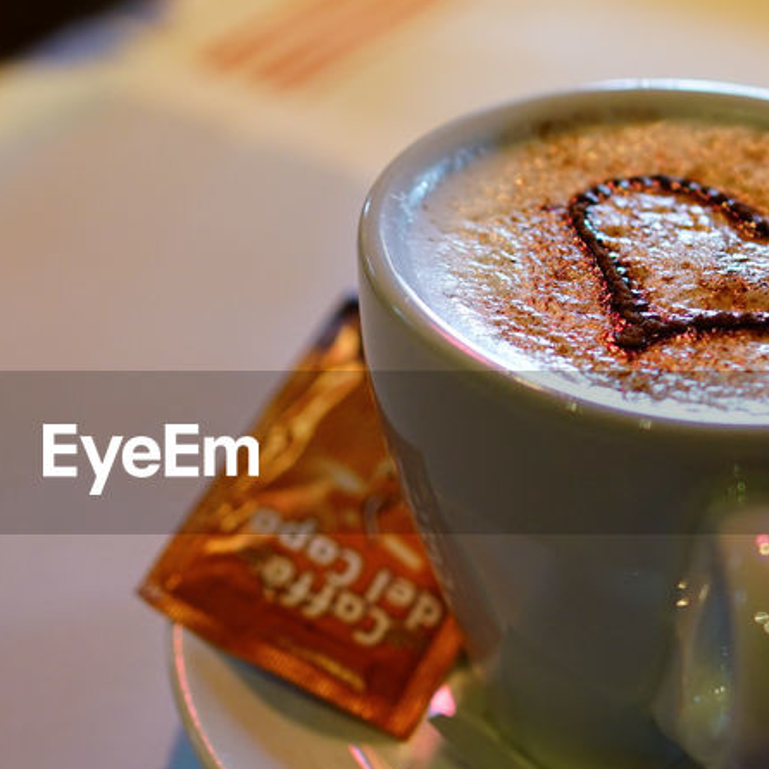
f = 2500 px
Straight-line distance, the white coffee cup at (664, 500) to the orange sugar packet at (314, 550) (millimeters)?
81
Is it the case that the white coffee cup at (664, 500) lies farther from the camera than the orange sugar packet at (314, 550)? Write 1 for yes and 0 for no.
0
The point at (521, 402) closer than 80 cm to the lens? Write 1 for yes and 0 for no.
1
